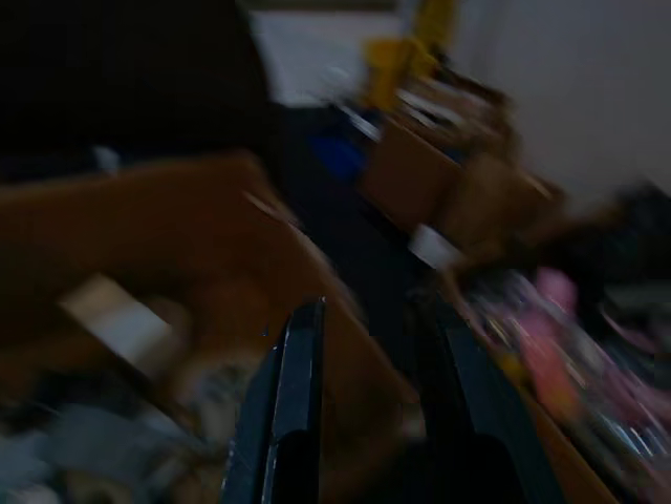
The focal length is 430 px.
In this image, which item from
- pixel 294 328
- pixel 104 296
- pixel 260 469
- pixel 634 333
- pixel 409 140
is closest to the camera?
pixel 260 469

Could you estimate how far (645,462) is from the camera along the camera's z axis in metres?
0.430

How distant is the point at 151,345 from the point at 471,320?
35.6 centimetres

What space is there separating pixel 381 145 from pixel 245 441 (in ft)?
3.142

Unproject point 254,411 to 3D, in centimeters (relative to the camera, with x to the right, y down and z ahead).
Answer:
(-1.4, 2.8, 7.3)

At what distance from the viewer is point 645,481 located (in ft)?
1.381

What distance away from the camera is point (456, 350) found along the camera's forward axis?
0.268ft

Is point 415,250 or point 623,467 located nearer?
point 623,467

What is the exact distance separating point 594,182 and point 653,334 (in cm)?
38.7

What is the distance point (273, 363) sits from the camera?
3.27 inches

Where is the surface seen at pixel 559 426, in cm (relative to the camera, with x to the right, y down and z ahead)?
(23.9, 19.3, 45.3)

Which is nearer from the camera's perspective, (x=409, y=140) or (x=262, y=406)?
(x=262, y=406)

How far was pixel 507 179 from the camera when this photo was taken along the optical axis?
82.8 cm

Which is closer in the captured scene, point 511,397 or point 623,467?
point 511,397

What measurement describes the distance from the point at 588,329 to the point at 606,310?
34 mm

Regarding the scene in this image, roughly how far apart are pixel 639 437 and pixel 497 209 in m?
0.477

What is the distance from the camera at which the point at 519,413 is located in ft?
0.236

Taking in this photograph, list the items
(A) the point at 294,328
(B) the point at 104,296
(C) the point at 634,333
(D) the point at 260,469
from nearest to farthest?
(D) the point at 260,469 → (A) the point at 294,328 → (B) the point at 104,296 → (C) the point at 634,333

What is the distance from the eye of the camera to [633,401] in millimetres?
478

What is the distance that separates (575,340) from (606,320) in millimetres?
62

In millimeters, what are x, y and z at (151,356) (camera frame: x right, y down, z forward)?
(-162, 96, 370)

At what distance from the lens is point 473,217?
2.746 feet

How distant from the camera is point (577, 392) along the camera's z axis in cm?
47.3
